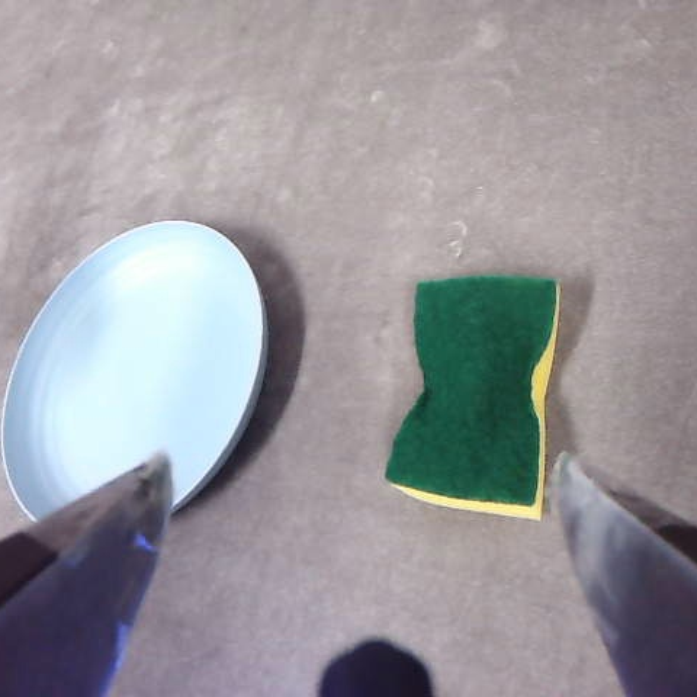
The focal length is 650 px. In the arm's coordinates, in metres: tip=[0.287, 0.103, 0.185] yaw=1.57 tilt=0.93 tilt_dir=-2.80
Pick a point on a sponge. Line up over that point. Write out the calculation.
Sponge: pixel (478, 394)
Going straight down, the gripper lands at: (533, 588)
Offset right in the image: about -0.007 m
Offset up in the image: about 0.073 m
Image right, in the arm's axes = (cos(yaw), sin(yaw)) = (cos(1.57), sin(1.57)) = (0.001, 1.000)
Image up, in the arm's axes = (-sin(yaw), cos(yaw)) = (-1.000, 0.001)
Move = offset right * image right + offset up * image up = -0.007 * (0.001, 1.000) + 0.073 * (-1.000, 0.001) = (-0.073, -0.007) m
Target = tip + move = (0.287, 0.103) + (-0.073, -0.007) = (0.214, 0.096) m
Distance to move = sqrt((-0.073)^2 + (-0.007)^2) = 0.073 m
Lined up before the move (within 0.02 m)? 0.073 >= 0.02, so no
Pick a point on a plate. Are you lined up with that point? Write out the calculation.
Plate: pixel (138, 368)
Going straight down, the gripper lands at: (533, 588)
Offset right in the image: about -0.232 m
Offset up in the image: about 0.142 m
Image right, in the arm's axes = (cos(yaw), sin(yaw)) = (cos(1.57), sin(1.57)) = (0.001, 1.000)
Image up, in the arm's axes = (-sin(yaw), cos(yaw)) = (-1.000, 0.001)
Move = offset right * image right + offset up * image up = -0.232 * (0.001, 1.000) + 0.142 * (-1.000, 0.001) = (-0.142, -0.232) m
Target = tip + move = (0.287, 0.103) + (-0.142, -0.232) = (0.145, -0.129) m
Distance to move = sqrt((-0.142)^2 + (-0.232)^2) = 0.272 m
Lined up (within 0.02 m)? 0.272 >= 0.02, so no
